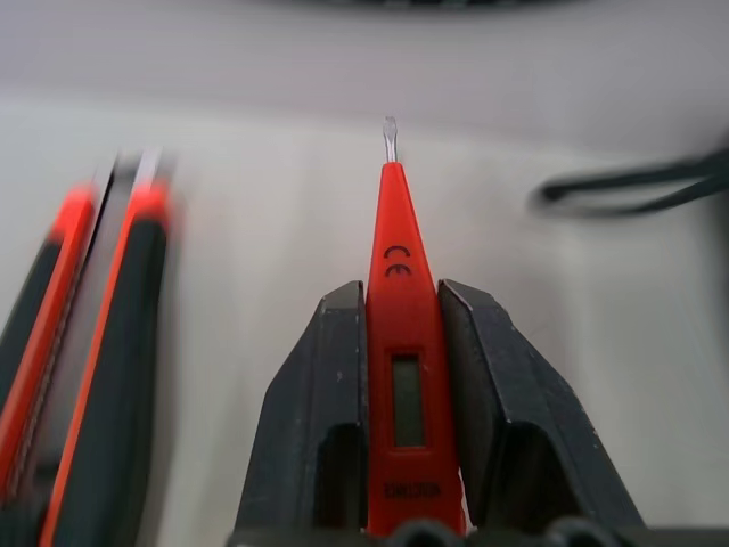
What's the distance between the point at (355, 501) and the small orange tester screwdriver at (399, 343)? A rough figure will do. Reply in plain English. Approximately 3 cm.
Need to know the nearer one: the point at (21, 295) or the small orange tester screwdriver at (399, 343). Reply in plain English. Going with the small orange tester screwdriver at (399, 343).
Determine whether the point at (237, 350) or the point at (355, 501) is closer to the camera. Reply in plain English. The point at (355, 501).
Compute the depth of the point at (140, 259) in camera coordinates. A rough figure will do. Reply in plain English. Depth: 11 cm.
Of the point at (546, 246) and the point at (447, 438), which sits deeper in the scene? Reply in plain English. The point at (546, 246), it's more distant.
